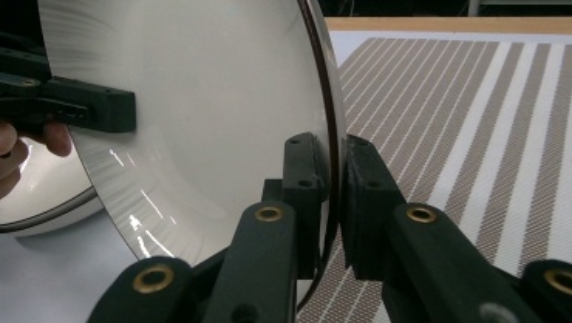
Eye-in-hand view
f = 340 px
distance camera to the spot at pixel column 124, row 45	17.4 centimetres
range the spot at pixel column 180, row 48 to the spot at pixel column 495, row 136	22.7 centimetres
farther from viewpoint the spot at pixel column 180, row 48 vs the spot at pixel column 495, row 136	the spot at pixel column 495, row 136
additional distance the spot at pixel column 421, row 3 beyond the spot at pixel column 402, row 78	118.8 centimetres
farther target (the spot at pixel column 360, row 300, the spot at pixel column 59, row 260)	the spot at pixel column 59, row 260
